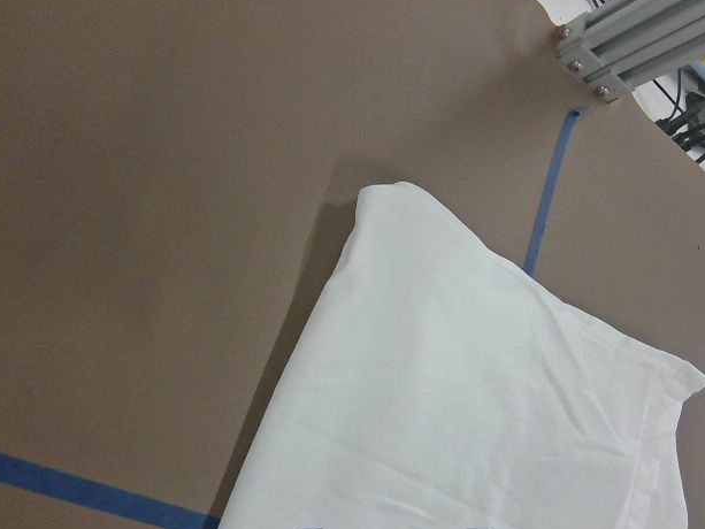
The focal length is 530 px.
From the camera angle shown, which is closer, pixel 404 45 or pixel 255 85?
pixel 255 85

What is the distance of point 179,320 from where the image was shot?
25.0 cm

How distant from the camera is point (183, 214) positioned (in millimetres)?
258

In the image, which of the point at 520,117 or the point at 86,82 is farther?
the point at 520,117

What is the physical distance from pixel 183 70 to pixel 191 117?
0.080ft

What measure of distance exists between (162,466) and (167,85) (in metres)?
0.18

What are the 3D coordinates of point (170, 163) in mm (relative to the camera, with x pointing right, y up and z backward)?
(-87, 48, -259)

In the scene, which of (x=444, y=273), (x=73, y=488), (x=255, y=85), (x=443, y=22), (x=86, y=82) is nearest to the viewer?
(x=73, y=488)

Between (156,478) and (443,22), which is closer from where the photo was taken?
(156,478)

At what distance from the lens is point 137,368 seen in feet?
0.78

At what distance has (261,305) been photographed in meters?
0.27

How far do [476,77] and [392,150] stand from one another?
3.73 inches

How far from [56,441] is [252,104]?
183 millimetres

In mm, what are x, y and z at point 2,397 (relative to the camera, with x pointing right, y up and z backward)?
(-139, -53, -213)

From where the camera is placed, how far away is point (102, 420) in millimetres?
228

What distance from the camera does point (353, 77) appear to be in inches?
12.52

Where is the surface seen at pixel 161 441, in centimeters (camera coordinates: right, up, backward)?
(-8.5, -7.9, -23.8)

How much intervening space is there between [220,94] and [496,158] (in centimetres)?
18.9

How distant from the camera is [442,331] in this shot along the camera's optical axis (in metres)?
0.32

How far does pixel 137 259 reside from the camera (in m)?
0.24

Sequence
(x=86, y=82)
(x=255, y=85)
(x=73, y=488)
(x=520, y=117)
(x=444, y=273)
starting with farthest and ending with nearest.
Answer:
(x=520, y=117) → (x=444, y=273) → (x=255, y=85) → (x=86, y=82) → (x=73, y=488)

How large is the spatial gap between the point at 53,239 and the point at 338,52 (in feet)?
0.61

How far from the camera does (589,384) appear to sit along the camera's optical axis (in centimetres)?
37.6
